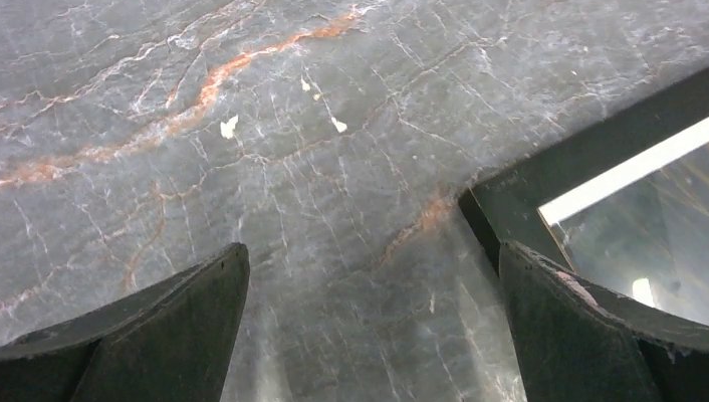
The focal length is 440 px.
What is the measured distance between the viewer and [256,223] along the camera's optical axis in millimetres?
179

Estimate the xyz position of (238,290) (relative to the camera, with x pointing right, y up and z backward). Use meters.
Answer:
(-0.036, -0.028, -0.138)

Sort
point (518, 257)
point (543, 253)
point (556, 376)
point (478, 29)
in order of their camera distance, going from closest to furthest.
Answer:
point (556, 376), point (518, 257), point (543, 253), point (478, 29)

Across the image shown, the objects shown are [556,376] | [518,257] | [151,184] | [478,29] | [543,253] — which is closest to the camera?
[556,376]

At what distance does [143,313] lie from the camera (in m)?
0.09

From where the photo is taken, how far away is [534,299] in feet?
0.38

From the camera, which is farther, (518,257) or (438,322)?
(438,322)

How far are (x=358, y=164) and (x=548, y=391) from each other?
0.371 feet

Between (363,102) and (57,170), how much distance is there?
13.0cm

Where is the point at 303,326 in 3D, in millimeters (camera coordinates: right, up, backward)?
(-19, -48, -169)

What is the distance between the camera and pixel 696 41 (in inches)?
8.18

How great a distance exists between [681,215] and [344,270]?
0.487 feet

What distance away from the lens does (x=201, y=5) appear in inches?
8.13

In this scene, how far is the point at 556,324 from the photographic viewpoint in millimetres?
100

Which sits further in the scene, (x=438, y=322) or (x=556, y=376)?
(x=438, y=322)

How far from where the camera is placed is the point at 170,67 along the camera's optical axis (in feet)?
0.65

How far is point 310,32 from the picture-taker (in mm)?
204

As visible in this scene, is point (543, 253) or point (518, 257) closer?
point (518, 257)

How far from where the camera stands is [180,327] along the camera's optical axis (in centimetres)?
9.9

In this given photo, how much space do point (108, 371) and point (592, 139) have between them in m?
0.18

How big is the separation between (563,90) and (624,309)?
0.466ft

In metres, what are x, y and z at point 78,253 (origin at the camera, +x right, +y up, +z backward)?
(-0.108, -0.021, -0.175)

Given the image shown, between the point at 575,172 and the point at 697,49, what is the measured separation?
0.366 feet
